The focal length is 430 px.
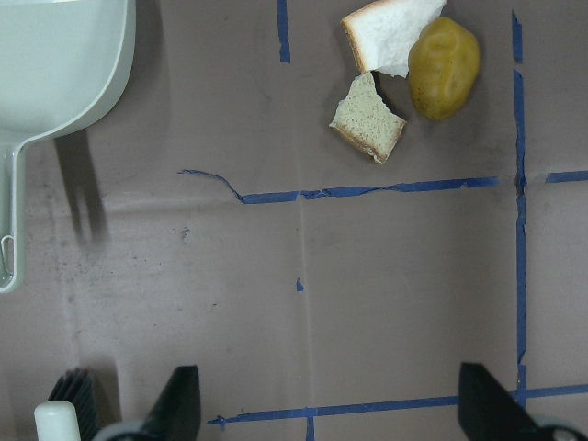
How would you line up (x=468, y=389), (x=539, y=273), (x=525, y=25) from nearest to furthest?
1. (x=468, y=389)
2. (x=525, y=25)
3. (x=539, y=273)

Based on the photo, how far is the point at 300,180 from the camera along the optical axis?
44.5cm

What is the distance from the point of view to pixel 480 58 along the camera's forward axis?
1.430ft

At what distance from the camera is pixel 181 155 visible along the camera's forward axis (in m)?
0.439

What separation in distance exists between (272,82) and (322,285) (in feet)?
0.714

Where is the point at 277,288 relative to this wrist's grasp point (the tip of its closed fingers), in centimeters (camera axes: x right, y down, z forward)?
(-3.2, 1.5, 29.7)

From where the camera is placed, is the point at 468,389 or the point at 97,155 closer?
the point at 468,389

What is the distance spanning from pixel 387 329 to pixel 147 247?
0.889 ft

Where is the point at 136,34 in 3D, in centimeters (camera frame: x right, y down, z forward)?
(-15.9, -18.6, 42.6)

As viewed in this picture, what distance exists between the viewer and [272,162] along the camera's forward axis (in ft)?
1.451

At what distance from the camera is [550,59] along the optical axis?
17.22 inches

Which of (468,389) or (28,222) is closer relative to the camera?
(468,389)

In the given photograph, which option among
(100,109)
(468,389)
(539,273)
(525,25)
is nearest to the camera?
(468,389)

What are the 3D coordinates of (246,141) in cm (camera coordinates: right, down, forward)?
(-5.1, -8.2, 43.9)

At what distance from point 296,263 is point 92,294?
21.9 centimetres

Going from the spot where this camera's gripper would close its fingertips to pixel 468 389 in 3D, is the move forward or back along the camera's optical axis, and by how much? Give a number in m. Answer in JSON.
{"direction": "back", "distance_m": 0.023}

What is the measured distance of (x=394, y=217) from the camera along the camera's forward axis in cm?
45.2

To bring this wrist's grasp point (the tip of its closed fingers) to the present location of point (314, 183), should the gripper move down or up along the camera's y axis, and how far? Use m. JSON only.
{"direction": "up", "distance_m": 0.097}

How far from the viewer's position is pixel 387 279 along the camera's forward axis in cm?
45.9

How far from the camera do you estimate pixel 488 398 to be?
0.123 m

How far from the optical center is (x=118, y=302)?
1.492ft

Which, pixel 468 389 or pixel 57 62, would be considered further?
pixel 57 62

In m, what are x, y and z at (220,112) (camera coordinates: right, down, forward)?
(-0.077, -0.110, 0.436)

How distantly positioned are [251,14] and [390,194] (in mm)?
231

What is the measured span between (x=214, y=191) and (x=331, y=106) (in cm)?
14.9

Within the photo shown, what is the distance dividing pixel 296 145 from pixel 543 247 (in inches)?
11.30

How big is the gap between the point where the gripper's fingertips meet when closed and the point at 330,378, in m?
0.332
